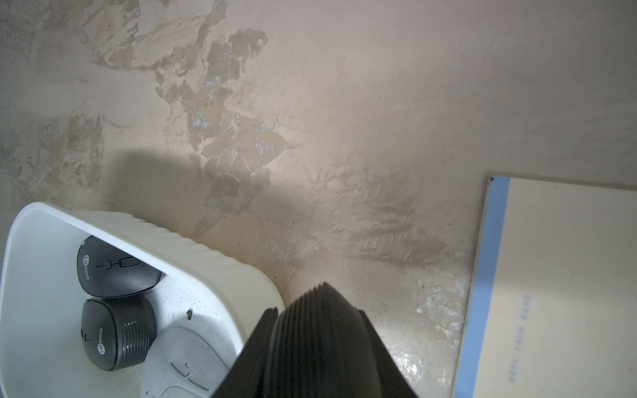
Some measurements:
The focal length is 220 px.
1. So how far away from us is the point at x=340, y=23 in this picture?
~16.5cm
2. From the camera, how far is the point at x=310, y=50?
~17.2cm
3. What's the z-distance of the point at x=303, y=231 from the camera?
~17.0cm
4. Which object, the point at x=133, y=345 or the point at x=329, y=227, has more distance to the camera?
the point at x=133, y=345
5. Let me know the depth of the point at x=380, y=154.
~15.2cm
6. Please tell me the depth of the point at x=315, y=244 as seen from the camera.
~16.7cm
